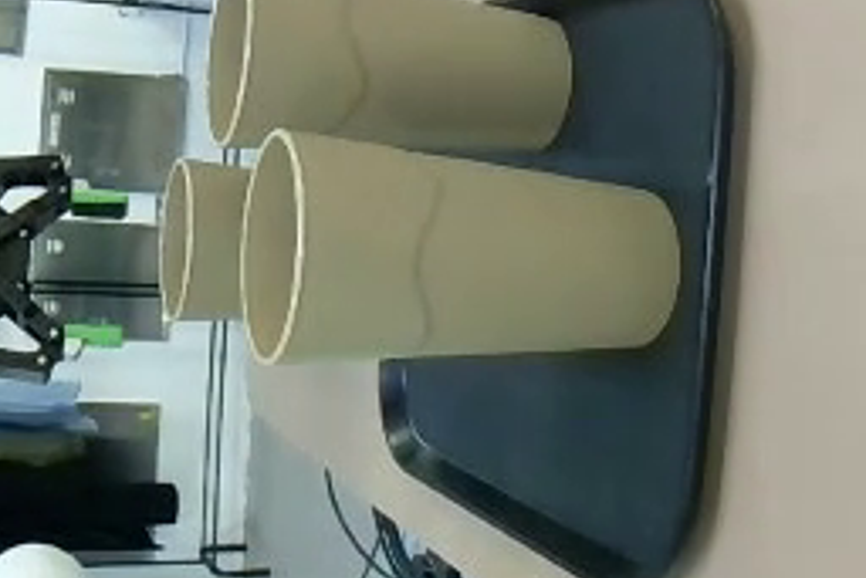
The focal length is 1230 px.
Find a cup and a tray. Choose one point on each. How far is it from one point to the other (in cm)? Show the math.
Cup: pixel (336, 55), depth ≈ 51.1 cm
Tray: pixel (576, 451), depth ≈ 54.8 cm
Gap in the image plane ≈ 20.1 cm
Depth gap = 54.8 - 51.1 = 3.7 cm
Total distance = √(gap in the image plane² + depth gap²) = √(20.1² + 3.7²) = 20.4 cm
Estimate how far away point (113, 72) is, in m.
4.172
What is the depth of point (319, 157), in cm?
41.9
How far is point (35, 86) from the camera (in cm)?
409.1
